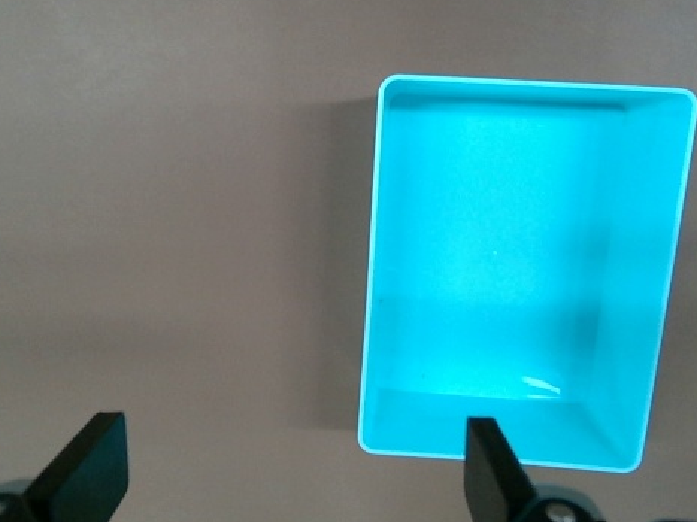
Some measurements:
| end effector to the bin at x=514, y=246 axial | 15.3 in |
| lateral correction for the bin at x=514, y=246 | right |
